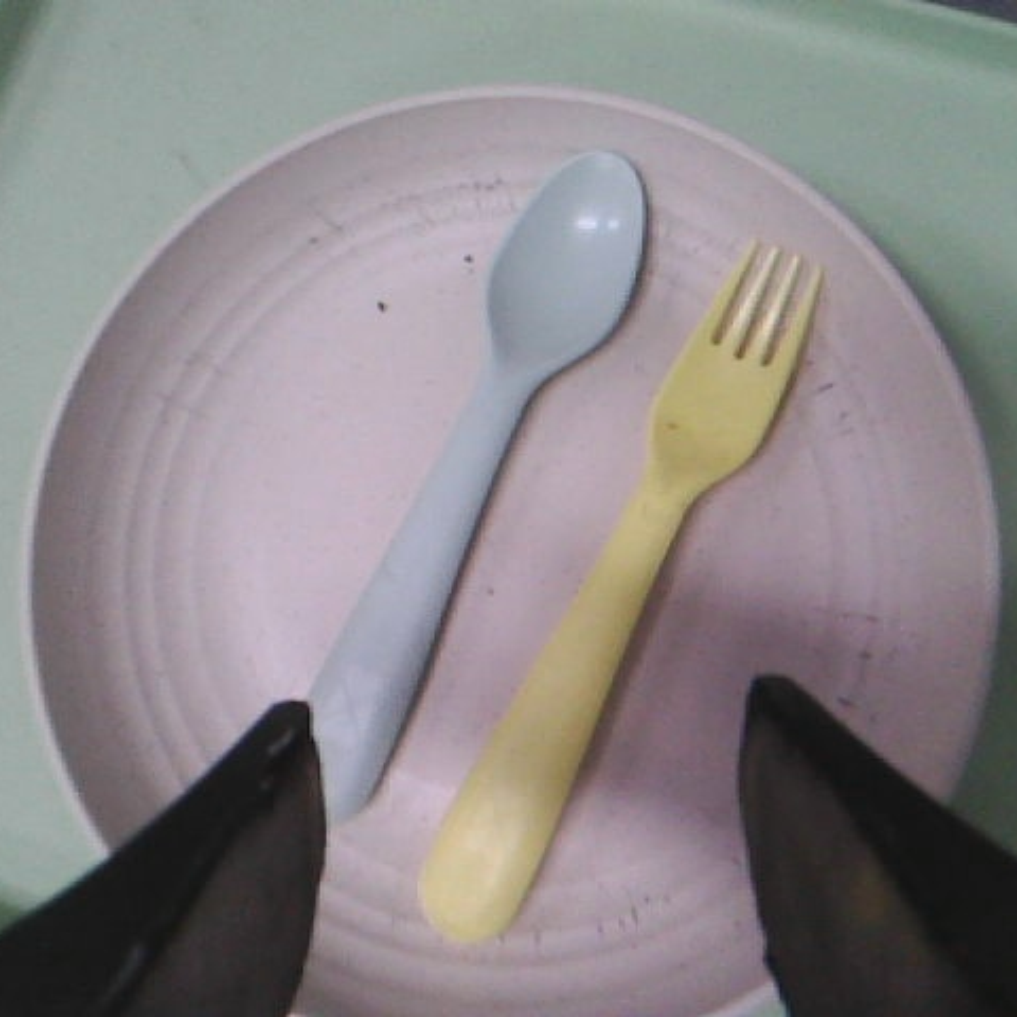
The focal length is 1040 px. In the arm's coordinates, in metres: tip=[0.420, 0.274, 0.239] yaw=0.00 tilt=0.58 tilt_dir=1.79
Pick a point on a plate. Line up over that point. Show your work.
Plate: at (189, 530)
Spot straight below the gripper: (618, 735)
Error right in the picture ≈ -0.093 m
Error up in the picture ≈ 0.047 m
Picture right, in the arm's axes = (cos(yaw), sin(yaw)) = (cos(0.00), sin(0.00)) = (1.000, 0.000)
Picture up, in the arm's axes = (-sin(yaw), cos(yaw)) = (0.000, 1.000)
Move = error right · picture right + error up · picture up = -0.093 · (1.000, 0.000) + 0.047 · (0.000, 1.000) = (-0.093, 0.047) m
Target = tip + move = (0.420, 0.274) + (-0.093, 0.047) = (0.327, 0.321) m
Length of the move = √((-0.093)² + 0.047²) = 0.104 m
Lined up before moving (within 0.02 m)? 0.104 ≥ 0.02, so no
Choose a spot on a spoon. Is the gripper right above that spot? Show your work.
Spoon: at (465, 486)
Spot straight below the gripper: (618, 735)
Error right in the picture ≈ -0.030 m
Error up in the picture ≈ 0.054 m
Picture right, in the arm's axes = (cos(yaw), sin(yaw)) = (cos(0.00), sin(0.00)) = (1.000, 0.000)
Picture up, in the arm's axes = (-sin(yaw), cos(yaw)) = (0.000, 1.000)
Move = error right · picture right + error up · picture up = -0.030 · (1.000, 0.000) + 0.054 · (0.000, 1.000) = (-0.030, 0.054) m
Target = tip + move = (0.420, 0.274) + (-0.030, 0.054) = (0.390, 0.328) m
Length of the move = √((-0.030)² + 0.054²) = 0.062 m
Lined up (within 0.02 m)? 0.062 ≥ 0.02, so no
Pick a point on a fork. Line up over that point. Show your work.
Fork: at (611, 636)
Spot straight below the gripper: (618, 735)
Error right in the picture ≈ 0.000 m
Error up in the picture ≈ 0.021 m
Picture right, in the arm's axes = (cos(yaw), sin(yaw)) = (cos(0.00), sin(0.00)) = (1.000, 0.000)
Picture up, in the arm's axes = (-sin(yaw), cos(yaw)) = (0.000, 1.000)
Move = error right · picture right + error up · picture up = 0.000 · (1.000, 0.000) + 0.021 · (0.000, 1.000) = (0.000, 0.021) m
Target = tip + move = (0.420, 0.274) + (0.000, 0.021) = (0.420, 0.295) m
Length of the move = √(0.000² + 0.021²) = 0.021 m
Lined up before moving (within 0.02 m)? 0.021 ≥ 0.02, so no
